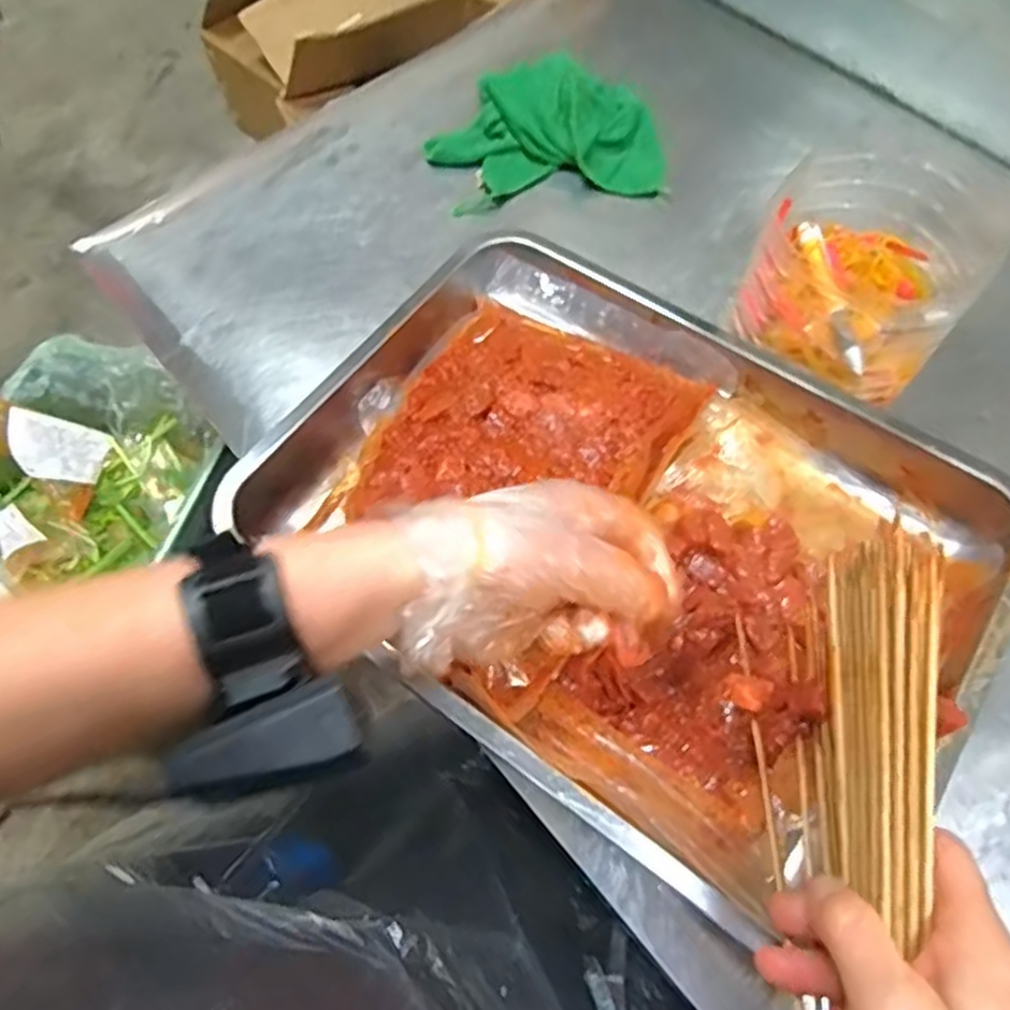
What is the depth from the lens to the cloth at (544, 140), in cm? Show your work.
Opposite edges: (423, 146), (655, 124)
Physical size parallel to the image plane: about 18.7 cm
Size in pixels = sqrt((655 - 423)^2 + (146 - 124)^2) = 233 px
Focal length: about 750 px
Depth = focal length * physical size / size in pixels = 750 * 18.7 / 233 = 60.2 cm
